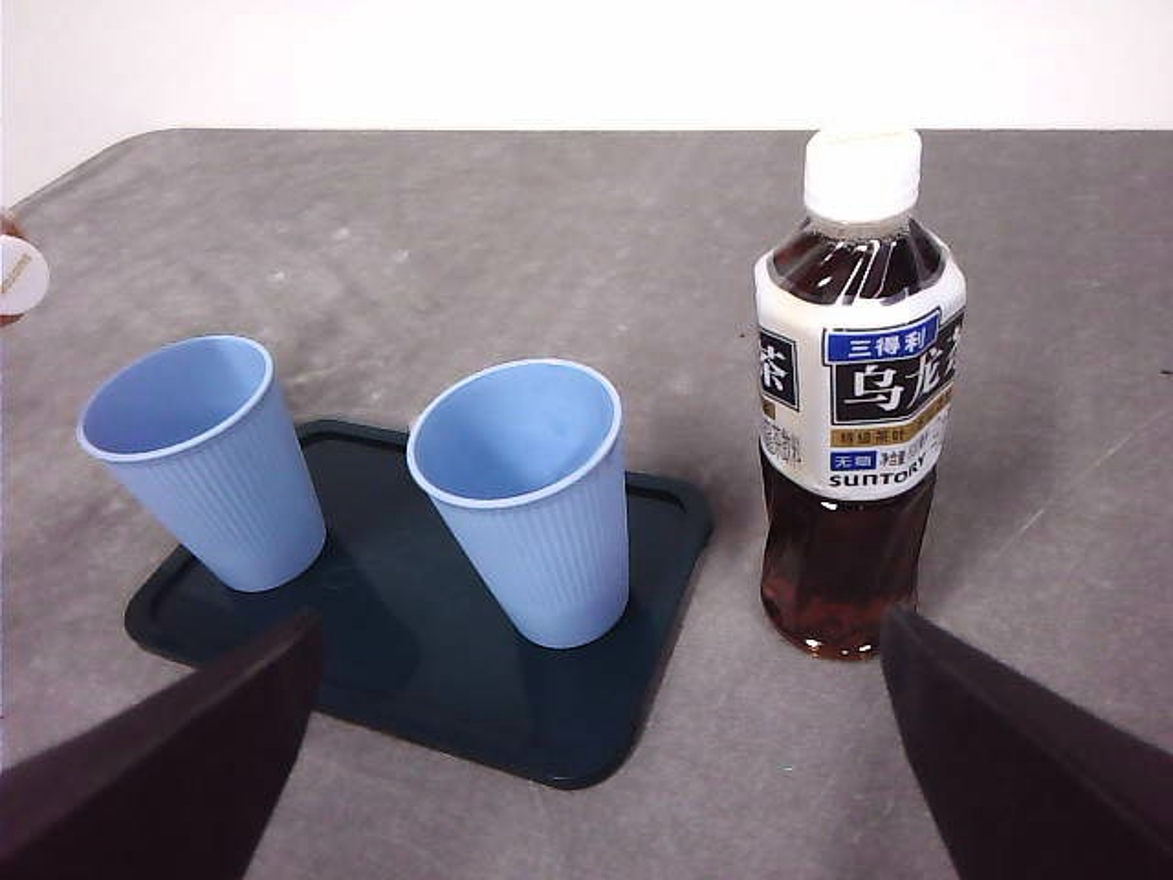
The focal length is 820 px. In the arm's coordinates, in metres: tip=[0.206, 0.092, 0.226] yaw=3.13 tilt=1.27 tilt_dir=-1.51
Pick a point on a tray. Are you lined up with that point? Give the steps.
Tray: pixel (429, 668)
Going straight down, the gripper lands: below the picture
Gap right in the picture: about -0.118 m
Gap up in the picture: about 0.142 m
Picture right, in the arm's axes = (cos(yaw), sin(yaw)) = (cos(3.13), sin(3.13)) = (-1.000, 0.012)
Picture up, in the arm's axes = (-sin(yaw), cos(yaw)) = (-0.012, -1.000)
Move = gap right * picture right + gap up * picture up = -0.118 * (-1.000, 0.012) + 0.142 * (-0.012, -1.000) = (0.116, -0.143) m
New position = tip + move = (0.206, 0.092) + (0.116, -0.143) = (0.322, -0.051) m
Distance to move = sqrt(0.116^2 + (-0.143)^2) = 0.184 m
Lined up (within 0.02 m)? 0.184 >= 0.02, so no
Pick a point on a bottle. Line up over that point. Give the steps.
Bottle: pixel (862, 294)
Going straight down, the gripper lands: below the picture
Gap right in the picture: about 0.067 m
Gap up in the picture: about 0.127 m
Picture right, in the arm's axes = (cos(yaw), sin(yaw)) = (cos(3.13), sin(3.13)) = (-1.000, 0.012)
Picture up, in the arm's axes = (-sin(yaw), cos(yaw)) = (-0.012, -1.000)
Move = gap right * picture right + gap up * picture up = 0.067 * (-1.000, 0.012) + 0.127 * (-0.012, -1.000) = (-0.069, -0.126) m
New position = tip + move = (0.206, 0.092) + (-0.069, -0.126) = (0.137, -0.034) m
Distance to move = sqrt((-0.069)^2 + (-0.126)^2) = 0.144 m
Lined up already (within 0.02 m)? 0.144 >= 0.02, so no
